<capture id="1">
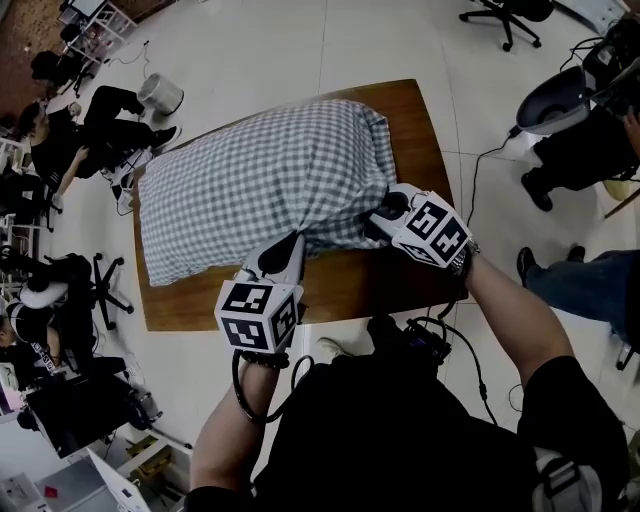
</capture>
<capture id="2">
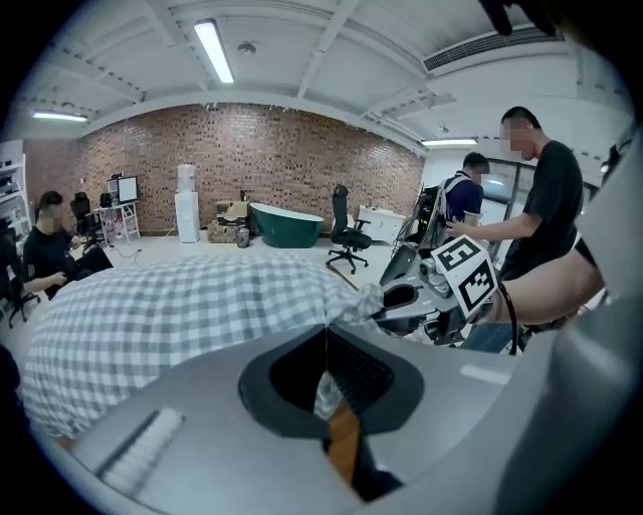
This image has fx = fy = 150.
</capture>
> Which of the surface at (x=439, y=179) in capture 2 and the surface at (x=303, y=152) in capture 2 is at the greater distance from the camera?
The surface at (x=439, y=179) in capture 2.
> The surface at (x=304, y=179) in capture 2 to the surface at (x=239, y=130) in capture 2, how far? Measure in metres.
1.50 m.
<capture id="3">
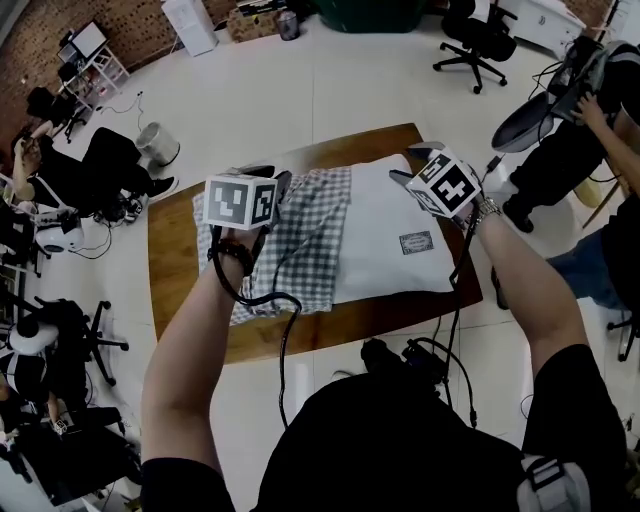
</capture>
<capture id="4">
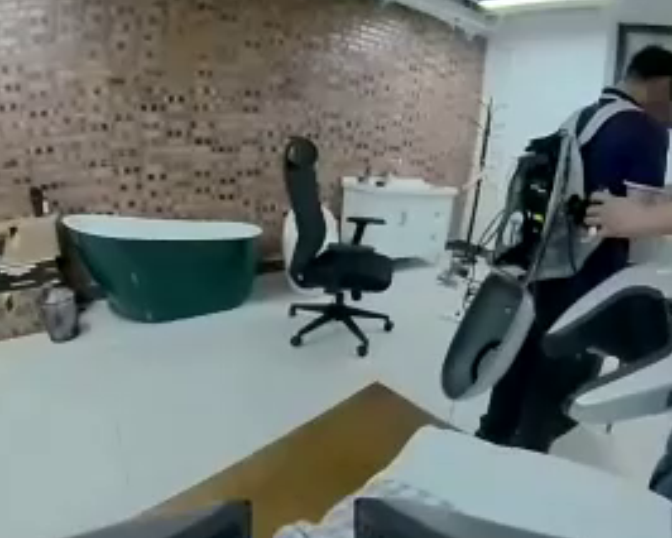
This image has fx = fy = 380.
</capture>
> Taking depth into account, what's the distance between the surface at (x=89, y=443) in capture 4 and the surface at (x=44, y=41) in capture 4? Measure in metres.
2.45 m.
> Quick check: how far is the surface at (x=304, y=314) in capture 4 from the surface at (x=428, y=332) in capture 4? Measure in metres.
0.84 m.
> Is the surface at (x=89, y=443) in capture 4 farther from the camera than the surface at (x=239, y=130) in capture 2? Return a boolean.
False
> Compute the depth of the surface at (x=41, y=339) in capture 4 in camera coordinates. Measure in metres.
1.92 m.
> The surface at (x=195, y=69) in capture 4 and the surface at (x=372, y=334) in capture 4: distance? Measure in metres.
2.25 m.
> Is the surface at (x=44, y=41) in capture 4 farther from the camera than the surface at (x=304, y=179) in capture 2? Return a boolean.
False
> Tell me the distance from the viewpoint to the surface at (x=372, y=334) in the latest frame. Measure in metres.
2.40 m.
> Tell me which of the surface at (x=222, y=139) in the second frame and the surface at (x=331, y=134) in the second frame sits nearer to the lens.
The surface at (x=222, y=139) in the second frame.
